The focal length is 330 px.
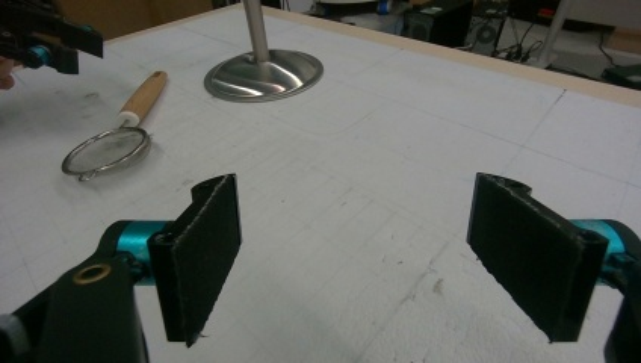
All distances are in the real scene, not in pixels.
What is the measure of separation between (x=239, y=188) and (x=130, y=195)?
0.09 m

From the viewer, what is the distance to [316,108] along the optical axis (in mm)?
342

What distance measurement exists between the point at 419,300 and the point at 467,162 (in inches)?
5.23

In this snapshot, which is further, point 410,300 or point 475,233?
point 410,300

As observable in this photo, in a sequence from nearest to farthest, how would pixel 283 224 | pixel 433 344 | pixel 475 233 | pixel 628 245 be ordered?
1. pixel 628 245
2. pixel 475 233
3. pixel 433 344
4. pixel 283 224

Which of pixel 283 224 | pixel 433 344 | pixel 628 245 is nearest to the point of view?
pixel 628 245

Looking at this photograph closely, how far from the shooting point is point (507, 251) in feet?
0.29

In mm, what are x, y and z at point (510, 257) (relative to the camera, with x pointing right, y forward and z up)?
(52, 89, -21)

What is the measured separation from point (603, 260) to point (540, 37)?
2.62 metres

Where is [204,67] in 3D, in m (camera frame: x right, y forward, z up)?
(-0.156, 0.443, 0.154)

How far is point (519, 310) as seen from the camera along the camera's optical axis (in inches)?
6.74

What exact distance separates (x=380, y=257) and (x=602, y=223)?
13.2 cm

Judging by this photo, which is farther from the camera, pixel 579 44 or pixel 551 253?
pixel 579 44

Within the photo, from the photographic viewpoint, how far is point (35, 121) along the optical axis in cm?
35.5

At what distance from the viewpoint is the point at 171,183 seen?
0.865 feet

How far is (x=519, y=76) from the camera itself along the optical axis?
1.217 feet

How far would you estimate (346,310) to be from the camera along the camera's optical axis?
0.579ft

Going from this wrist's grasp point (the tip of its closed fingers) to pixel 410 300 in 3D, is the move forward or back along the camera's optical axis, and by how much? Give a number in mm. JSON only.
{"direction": "forward", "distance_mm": 67}

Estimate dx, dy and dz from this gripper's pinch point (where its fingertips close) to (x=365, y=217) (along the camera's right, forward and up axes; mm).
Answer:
(22, 113, -18)

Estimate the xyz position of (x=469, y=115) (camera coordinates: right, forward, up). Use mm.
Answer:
(143, 314, 63)

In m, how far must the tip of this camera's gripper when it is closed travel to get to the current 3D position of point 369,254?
0.10

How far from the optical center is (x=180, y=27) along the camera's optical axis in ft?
1.91

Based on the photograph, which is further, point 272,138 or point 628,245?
point 272,138

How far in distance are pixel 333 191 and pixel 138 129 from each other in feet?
0.66

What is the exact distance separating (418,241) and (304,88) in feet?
0.76

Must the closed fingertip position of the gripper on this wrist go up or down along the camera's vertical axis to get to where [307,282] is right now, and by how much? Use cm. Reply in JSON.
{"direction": "down", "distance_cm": 5.2}

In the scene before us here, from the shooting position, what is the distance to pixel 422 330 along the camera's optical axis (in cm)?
16.7
